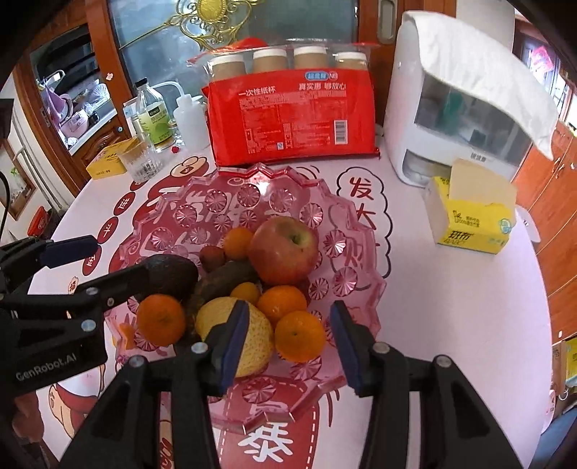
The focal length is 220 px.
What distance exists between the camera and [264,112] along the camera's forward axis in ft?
0.935

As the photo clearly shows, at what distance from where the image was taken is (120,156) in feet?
1.041

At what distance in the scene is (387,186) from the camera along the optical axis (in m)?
0.324

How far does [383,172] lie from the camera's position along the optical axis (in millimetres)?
342

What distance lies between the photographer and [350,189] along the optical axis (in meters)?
0.321

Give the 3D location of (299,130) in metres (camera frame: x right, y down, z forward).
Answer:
(0.015, -0.183, 0.308)

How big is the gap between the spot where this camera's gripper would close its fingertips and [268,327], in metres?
0.041

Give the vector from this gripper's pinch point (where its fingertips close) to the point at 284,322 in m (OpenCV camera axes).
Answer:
(-0.005, 0.019, 0.029)

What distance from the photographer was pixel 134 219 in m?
0.320

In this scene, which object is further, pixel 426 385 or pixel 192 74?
pixel 192 74

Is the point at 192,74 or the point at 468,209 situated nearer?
the point at 468,209

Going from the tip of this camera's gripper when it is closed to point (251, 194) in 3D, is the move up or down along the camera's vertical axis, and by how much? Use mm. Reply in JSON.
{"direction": "up", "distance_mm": 102}

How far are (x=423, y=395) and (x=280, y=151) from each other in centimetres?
34.9

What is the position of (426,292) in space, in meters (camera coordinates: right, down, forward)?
(0.166, 0.053, 0.227)

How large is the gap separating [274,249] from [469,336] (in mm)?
260

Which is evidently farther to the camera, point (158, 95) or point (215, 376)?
point (158, 95)

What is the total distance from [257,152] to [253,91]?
102 millimetres

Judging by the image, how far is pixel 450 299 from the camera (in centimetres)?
21.7

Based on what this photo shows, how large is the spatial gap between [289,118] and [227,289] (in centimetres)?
26.0

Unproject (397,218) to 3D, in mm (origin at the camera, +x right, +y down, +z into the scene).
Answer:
(155, -44, 288)

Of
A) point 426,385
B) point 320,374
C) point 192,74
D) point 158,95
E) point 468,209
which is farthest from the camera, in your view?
point 192,74

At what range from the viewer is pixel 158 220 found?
23.2 centimetres

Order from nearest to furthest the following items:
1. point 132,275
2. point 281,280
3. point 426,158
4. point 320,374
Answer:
1. point 132,275
2. point 320,374
3. point 281,280
4. point 426,158

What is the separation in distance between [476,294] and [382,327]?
155 mm

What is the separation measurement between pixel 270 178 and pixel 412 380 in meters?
0.240

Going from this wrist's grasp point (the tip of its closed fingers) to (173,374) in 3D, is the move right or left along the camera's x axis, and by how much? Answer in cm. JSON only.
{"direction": "left", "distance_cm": 4.2}

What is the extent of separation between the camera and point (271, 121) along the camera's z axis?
295 mm
